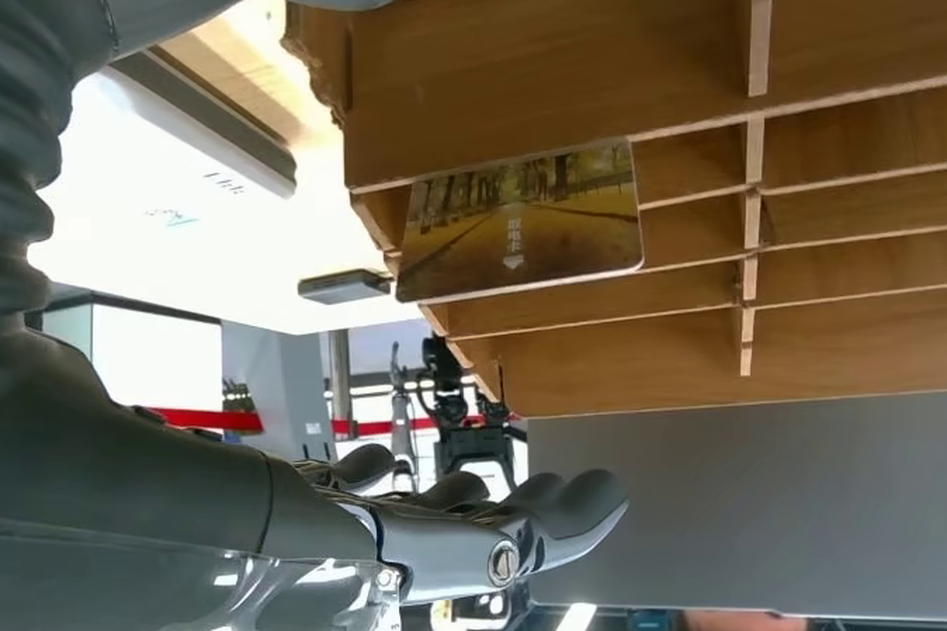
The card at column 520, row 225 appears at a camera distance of 5.3 inches.
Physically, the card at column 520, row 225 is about 2.1 inches in length.
